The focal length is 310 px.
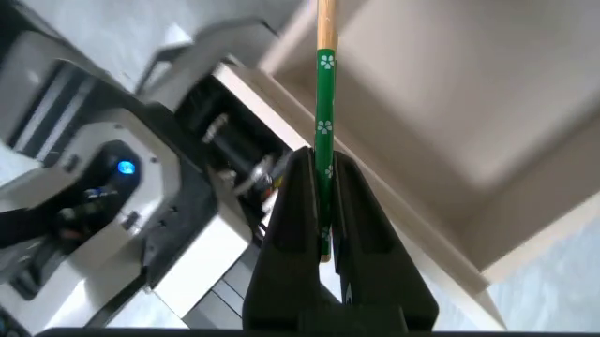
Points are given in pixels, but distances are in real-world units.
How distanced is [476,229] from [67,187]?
514 millimetres

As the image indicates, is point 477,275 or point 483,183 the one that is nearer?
point 477,275

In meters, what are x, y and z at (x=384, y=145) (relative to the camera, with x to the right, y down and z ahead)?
(0.131, -0.032, 0.470)

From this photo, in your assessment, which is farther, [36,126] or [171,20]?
[171,20]

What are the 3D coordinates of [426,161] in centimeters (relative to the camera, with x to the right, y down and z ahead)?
(19.1, -0.8, 46.2)

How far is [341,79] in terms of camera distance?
462 millimetres

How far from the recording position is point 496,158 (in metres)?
0.446

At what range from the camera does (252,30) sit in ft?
2.092

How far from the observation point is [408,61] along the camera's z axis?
1.451ft

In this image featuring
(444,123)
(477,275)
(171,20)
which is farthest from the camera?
(171,20)

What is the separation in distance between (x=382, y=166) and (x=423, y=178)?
66mm

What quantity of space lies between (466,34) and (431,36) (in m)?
0.045

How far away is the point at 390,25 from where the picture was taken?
1.419 feet

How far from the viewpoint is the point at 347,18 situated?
1.430 ft

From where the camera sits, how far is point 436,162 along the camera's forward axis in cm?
46.0

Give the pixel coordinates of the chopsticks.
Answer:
(326, 84)

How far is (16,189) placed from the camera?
338mm

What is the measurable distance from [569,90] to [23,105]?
2.317 feet
